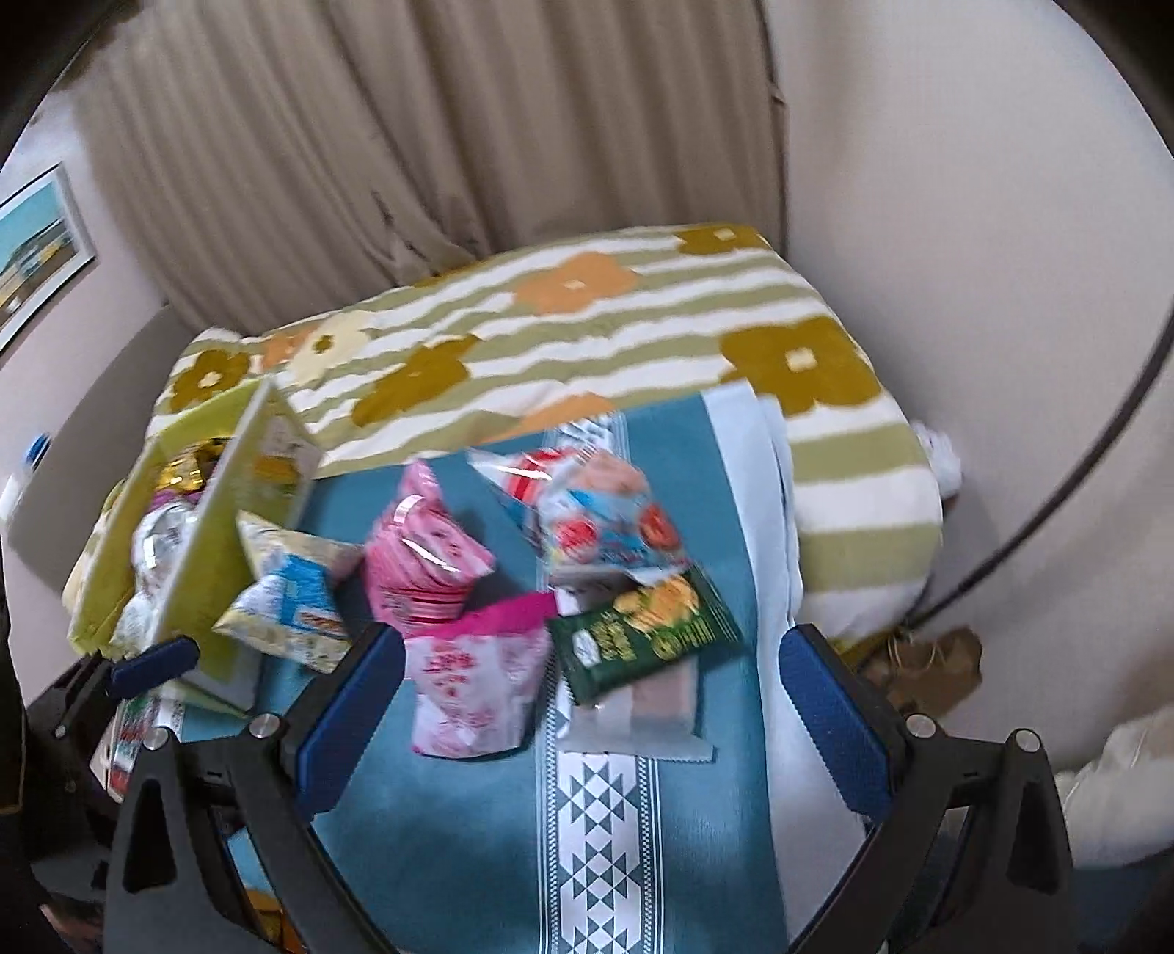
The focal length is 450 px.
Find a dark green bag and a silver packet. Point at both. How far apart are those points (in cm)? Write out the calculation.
Dark green bag: at (646, 632), depth ≈ 22.8 cm
Silver packet: at (646, 716), depth ≈ 21.9 cm
Difference across the image ≈ 4.5 cm
Depth difference = 22.8 - 21.9 = 0.9 cm
Distance = √(difference across the image² + depth difference²) = √(4.5² + 0.9²) = 4.6 cm
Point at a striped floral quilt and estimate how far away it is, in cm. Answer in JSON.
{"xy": [588, 323], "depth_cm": 81.4}
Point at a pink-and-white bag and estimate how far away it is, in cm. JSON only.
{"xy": [474, 683], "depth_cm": 21.9}
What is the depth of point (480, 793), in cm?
22.4
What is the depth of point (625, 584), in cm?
25.0
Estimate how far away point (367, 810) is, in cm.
22.2
